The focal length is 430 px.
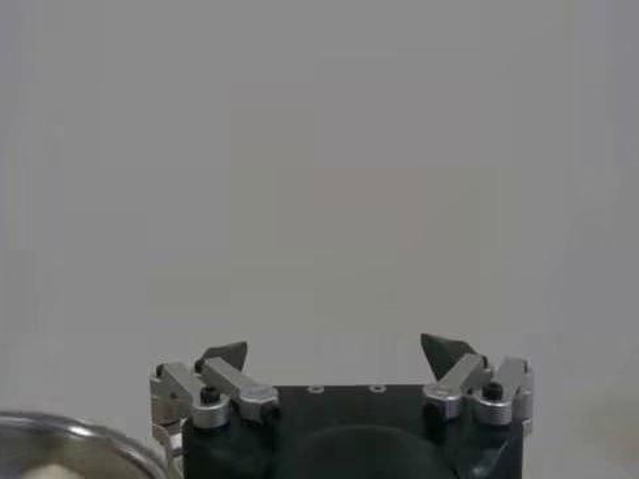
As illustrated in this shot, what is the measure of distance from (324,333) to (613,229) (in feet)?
1.246

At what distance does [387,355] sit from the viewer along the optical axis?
1.820 ft

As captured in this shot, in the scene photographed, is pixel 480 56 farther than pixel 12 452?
Yes

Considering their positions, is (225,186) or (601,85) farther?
(225,186)

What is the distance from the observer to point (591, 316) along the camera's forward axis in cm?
49.6

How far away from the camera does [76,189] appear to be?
72.8cm

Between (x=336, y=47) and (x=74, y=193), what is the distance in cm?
49.7

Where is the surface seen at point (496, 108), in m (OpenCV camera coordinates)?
(0.233, -0.172, 0.566)

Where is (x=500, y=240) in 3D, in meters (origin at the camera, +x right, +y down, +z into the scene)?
(0.225, 0.001, 0.534)

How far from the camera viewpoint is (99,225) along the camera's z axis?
2.317 ft

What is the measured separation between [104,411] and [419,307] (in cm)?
50.4

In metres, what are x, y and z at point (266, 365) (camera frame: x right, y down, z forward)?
(-0.076, 0.180, 0.610)

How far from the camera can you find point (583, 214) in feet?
1.693

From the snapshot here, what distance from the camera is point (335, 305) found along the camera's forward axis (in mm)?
589

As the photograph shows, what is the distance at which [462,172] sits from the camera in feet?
1.844

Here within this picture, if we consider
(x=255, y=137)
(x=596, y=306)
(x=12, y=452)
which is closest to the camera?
(x=12, y=452)

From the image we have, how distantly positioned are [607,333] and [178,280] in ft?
1.888

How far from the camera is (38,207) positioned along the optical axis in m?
0.741

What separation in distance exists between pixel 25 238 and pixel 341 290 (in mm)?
568

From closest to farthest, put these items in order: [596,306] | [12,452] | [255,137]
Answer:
[12,452], [596,306], [255,137]

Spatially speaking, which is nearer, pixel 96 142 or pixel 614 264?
pixel 614 264

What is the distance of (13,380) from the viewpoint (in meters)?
0.695

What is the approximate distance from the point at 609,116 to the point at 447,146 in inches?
7.69
